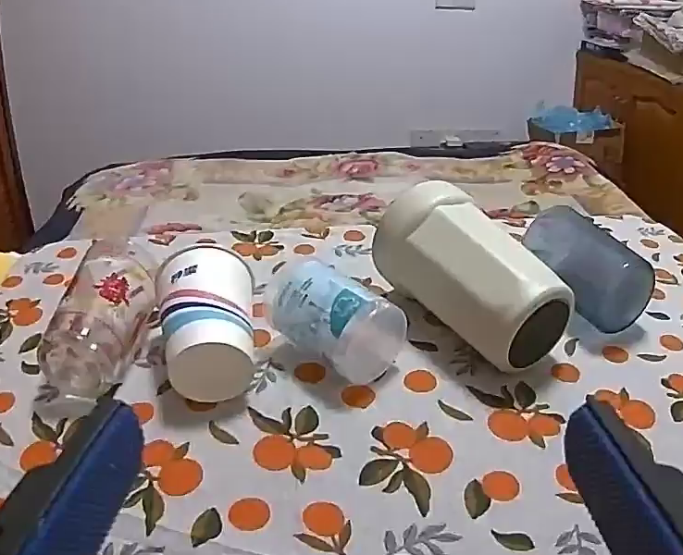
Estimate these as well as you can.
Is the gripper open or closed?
The gripper is open.

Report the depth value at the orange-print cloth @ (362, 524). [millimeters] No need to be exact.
260 millimeters

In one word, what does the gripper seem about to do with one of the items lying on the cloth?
Grasping

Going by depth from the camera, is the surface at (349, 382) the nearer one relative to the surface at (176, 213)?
Yes

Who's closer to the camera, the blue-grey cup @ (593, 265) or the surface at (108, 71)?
The blue-grey cup @ (593, 265)

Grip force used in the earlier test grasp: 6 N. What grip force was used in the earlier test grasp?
The grip force used was 6 N.

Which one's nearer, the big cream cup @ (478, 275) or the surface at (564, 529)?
The surface at (564, 529)

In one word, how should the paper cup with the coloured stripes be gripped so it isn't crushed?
Gently

